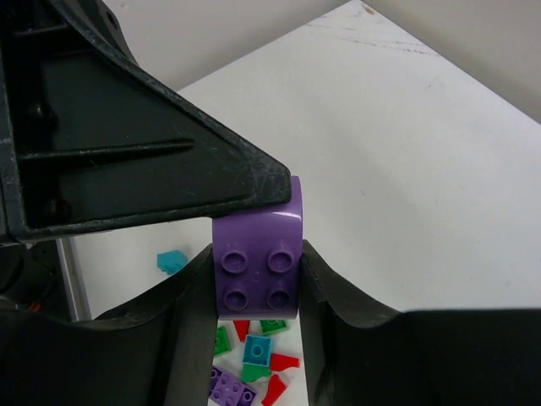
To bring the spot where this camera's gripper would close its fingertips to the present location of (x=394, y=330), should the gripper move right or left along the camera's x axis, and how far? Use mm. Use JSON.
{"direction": "right", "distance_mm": 20}

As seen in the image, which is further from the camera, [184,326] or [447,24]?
[447,24]

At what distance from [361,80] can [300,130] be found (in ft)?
0.482

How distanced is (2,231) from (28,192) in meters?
0.013

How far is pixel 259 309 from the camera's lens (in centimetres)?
12.7

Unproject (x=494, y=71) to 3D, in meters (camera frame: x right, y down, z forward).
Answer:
(0.354, -0.213, 0.524)

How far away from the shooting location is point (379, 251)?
0.436 metres

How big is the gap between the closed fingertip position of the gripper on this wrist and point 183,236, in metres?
0.379

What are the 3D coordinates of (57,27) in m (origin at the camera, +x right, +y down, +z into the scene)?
(-0.067, -0.056, 0.103)

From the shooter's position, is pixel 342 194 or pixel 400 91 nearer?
pixel 342 194

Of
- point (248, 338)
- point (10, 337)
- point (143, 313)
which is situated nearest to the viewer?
point (10, 337)

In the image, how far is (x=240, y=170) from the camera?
11.3 centimetres

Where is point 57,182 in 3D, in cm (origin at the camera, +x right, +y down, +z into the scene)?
(-6.8, -0.7, 10.4)

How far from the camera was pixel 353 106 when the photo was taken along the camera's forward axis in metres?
0.561

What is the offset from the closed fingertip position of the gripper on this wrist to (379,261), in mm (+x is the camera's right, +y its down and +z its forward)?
(144, 53, 281)

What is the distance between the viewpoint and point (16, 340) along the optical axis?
33 millimetres

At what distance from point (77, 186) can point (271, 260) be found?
0.070 metres

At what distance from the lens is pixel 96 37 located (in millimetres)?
104

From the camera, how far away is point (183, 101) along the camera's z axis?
0.111 metres

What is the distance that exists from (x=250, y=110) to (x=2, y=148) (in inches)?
20.94

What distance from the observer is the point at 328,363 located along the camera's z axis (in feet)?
0.221

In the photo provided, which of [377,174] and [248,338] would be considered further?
[377,174]

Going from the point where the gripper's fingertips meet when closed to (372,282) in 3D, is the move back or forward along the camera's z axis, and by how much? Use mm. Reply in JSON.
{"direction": "forward", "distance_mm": 270}

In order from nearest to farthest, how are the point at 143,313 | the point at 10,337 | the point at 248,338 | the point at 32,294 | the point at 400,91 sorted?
the point at 10,337 → the point at 143,313 → the point at 248,338 → the point at 32,294 → the point at 400,91

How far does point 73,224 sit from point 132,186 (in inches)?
0.81

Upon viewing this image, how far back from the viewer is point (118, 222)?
0.337 ft

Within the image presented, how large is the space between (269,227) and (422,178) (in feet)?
1.369
